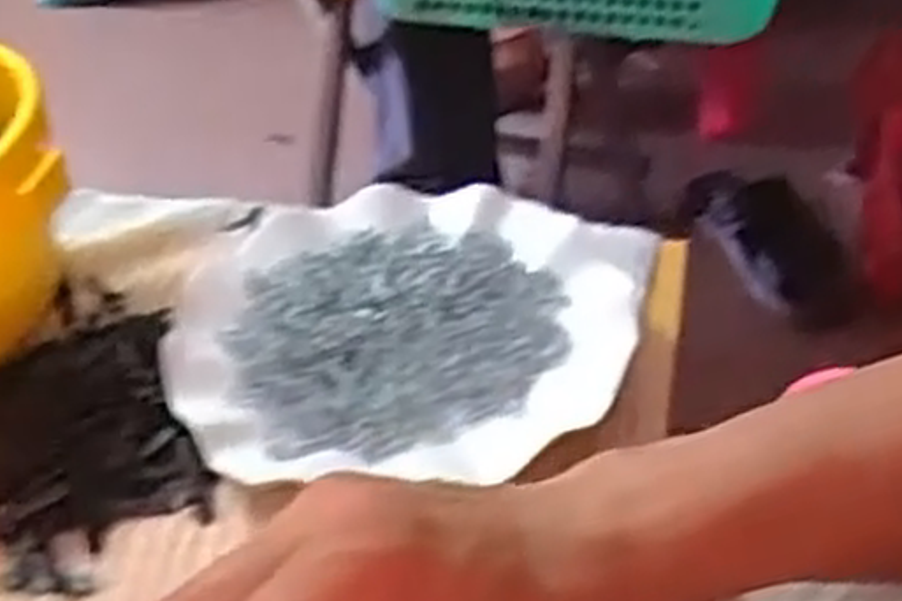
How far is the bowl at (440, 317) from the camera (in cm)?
56.3
